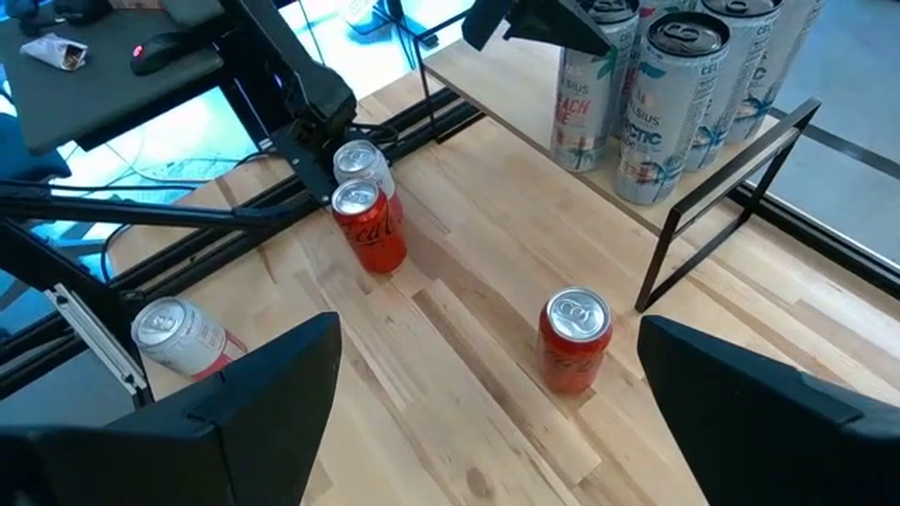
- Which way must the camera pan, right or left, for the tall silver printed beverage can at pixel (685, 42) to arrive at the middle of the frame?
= right
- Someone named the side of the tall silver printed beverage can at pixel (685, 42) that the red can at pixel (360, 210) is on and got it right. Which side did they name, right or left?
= left
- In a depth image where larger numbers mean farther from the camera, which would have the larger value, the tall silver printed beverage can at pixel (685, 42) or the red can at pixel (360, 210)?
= the red can
